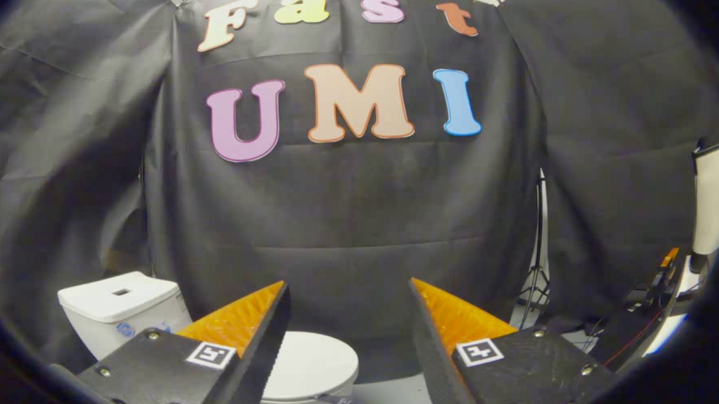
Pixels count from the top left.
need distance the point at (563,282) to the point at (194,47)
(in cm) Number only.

183.6

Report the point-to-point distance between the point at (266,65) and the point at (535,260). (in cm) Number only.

136.0

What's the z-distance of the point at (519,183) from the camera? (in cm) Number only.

88.3

